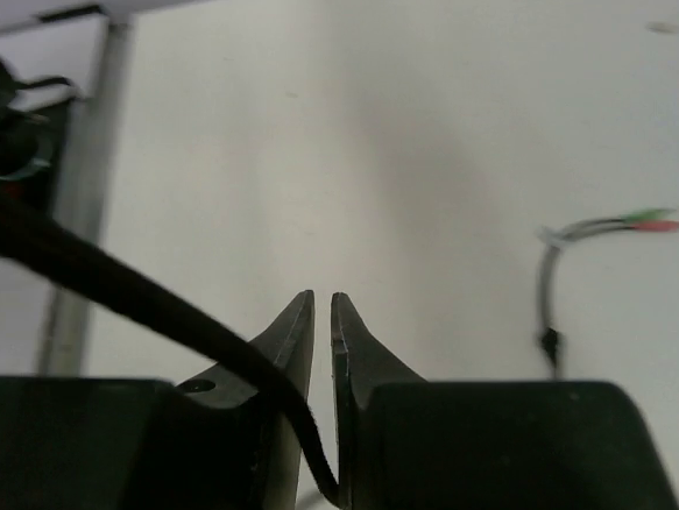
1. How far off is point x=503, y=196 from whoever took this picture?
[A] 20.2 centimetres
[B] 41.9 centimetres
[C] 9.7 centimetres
[B]
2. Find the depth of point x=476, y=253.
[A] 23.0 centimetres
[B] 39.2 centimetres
[B]
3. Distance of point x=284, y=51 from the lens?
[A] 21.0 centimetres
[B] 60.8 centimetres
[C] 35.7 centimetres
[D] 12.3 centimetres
[B]
